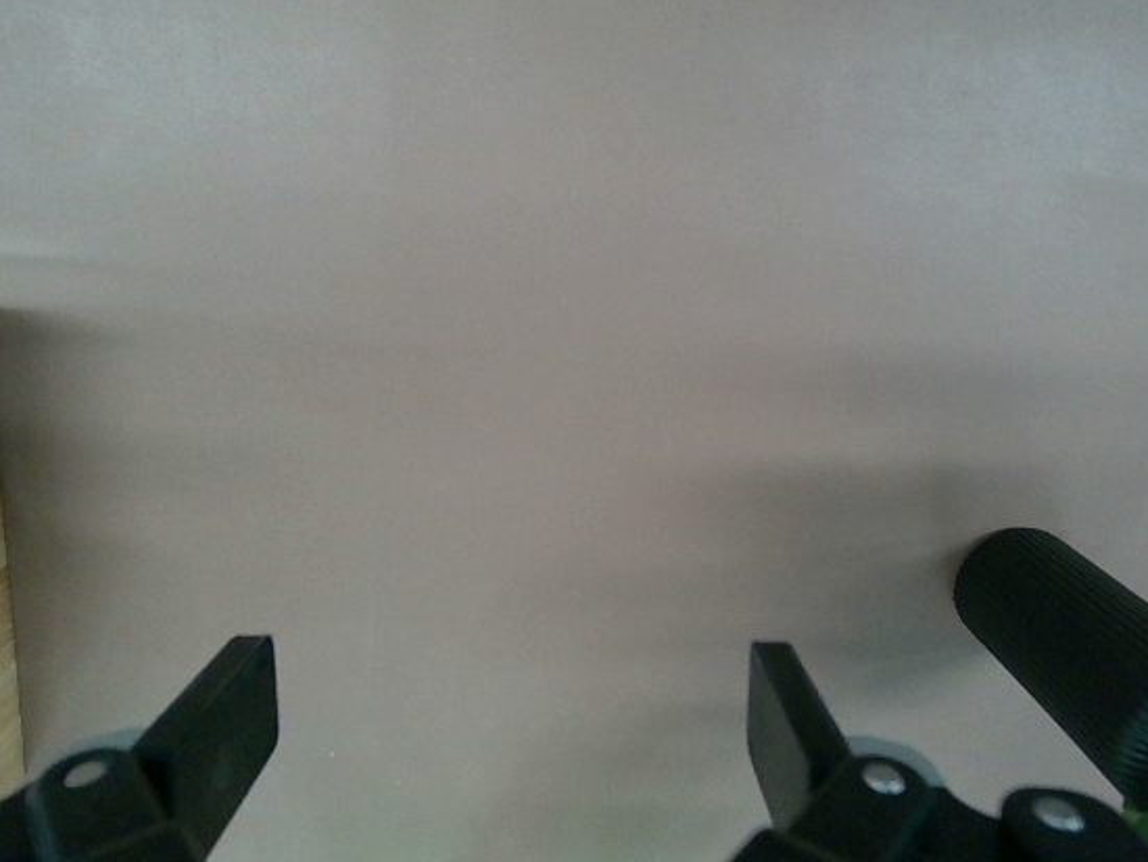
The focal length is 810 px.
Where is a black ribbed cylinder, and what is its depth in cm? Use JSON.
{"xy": [1126, 683], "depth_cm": 44.2}
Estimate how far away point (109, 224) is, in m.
0.532
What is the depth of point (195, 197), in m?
0.530
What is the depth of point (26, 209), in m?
0.529
